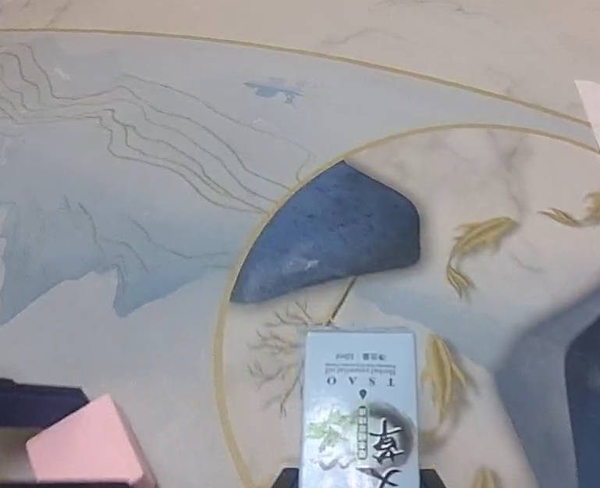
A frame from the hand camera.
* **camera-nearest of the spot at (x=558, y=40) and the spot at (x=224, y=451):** the spot at (x=224, y=451)
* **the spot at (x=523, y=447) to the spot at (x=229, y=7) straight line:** 0.358 m
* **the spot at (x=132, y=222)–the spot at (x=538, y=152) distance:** 0.210 m
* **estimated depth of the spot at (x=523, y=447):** 0.194 m
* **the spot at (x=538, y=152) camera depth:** 0.284 m
